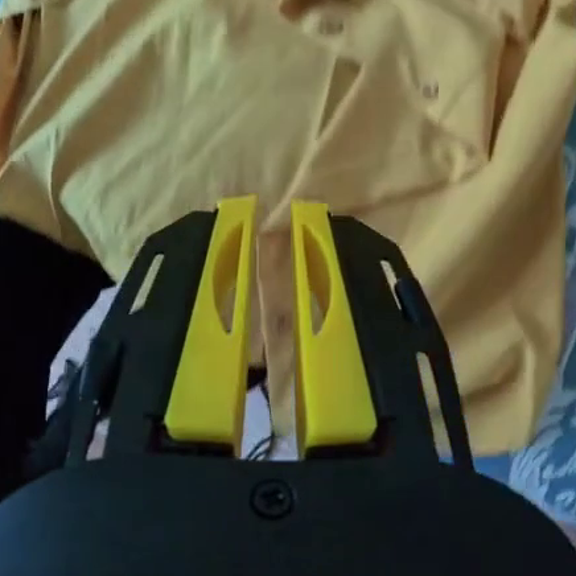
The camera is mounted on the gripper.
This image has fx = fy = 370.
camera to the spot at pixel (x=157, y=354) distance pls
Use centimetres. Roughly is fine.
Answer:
About 7 centimetres
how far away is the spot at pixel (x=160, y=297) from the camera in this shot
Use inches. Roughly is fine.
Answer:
About 3 inches
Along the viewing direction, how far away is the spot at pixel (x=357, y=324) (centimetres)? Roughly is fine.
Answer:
About 8 centimetres
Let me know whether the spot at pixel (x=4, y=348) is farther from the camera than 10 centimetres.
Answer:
Yep
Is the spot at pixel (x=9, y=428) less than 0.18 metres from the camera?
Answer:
Nope
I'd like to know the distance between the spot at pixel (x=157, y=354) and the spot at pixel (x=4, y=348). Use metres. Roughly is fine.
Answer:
About 0.38 metres
